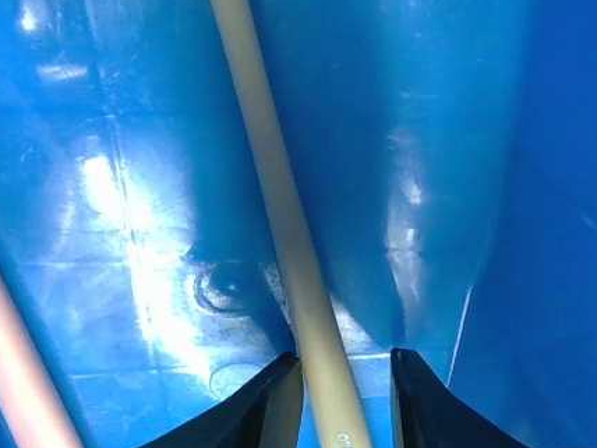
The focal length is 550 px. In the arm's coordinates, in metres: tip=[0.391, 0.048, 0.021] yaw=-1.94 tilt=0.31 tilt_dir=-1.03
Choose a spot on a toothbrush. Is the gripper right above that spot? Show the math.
Toothbrush: at (48, 441)
Going straight down, the gripper lands at: (344, 360)
Error right in the image ≈ -0.078 m
Error up in the image ≈ -0.011 m
Image right, in the arm's axes = (cos(yaw), sin(yaw)) = (cos(-1.94), sin(-1.94)) = (-0.361, -0.933)
Image up, in the arm's axes = (-sin(yaw), cos(yaw)) = (0.933, -0.361)
Move = error right × image right + error up × image up = -0.078 × (-0.361, -0.933) + (-0.011) × (0.933, -0.361) = (0.018, 0.077) m
Target = tip + move = (0.391, 0.048) + (0.018, 0.077) = (0.409, 0.125) m
Length of the move = √(0.018² + 0.077²) = 0.079 m
Lined up (within 0.02 m)? 0.079 ≥ 0.02, so no
